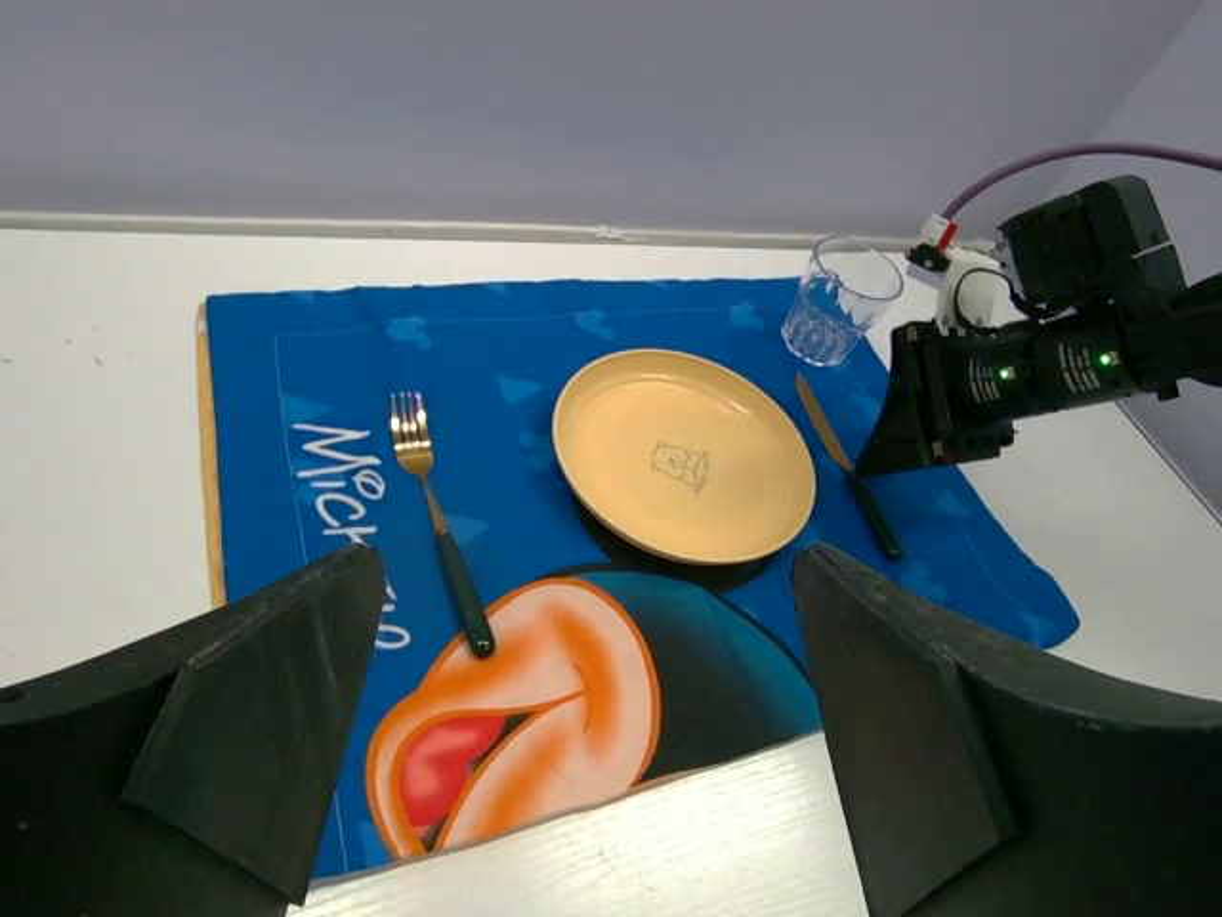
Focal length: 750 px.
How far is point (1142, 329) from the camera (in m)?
0.39
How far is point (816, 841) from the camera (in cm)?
41.9
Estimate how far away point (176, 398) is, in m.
0.48
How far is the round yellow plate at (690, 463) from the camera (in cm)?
54.0
